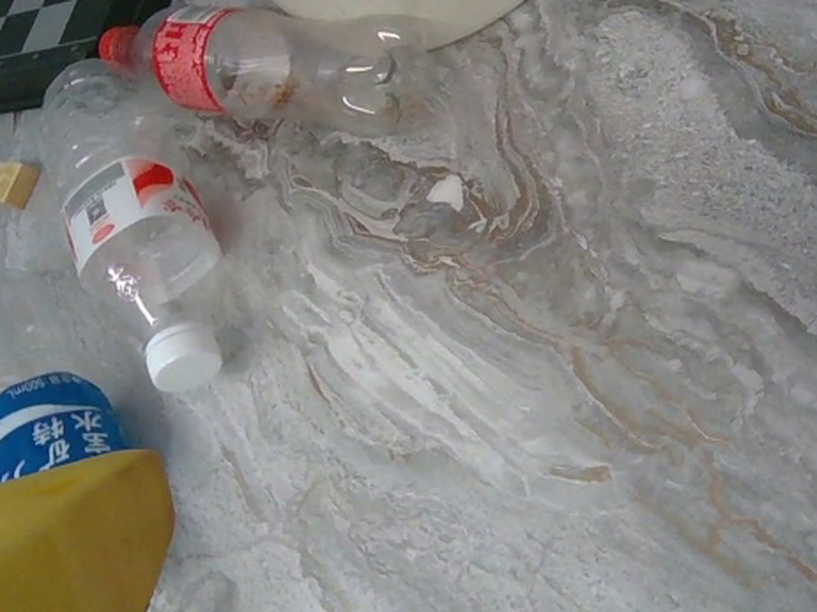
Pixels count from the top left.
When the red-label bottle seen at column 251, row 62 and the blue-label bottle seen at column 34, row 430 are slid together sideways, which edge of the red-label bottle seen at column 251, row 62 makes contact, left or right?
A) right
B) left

B

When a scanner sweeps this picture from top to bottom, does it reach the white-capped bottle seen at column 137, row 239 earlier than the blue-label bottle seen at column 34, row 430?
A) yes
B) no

A

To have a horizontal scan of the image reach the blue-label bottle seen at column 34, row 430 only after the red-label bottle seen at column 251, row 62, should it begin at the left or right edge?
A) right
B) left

A

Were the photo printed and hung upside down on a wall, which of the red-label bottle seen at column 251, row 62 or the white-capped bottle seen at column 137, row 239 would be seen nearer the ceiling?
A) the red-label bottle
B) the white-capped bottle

B

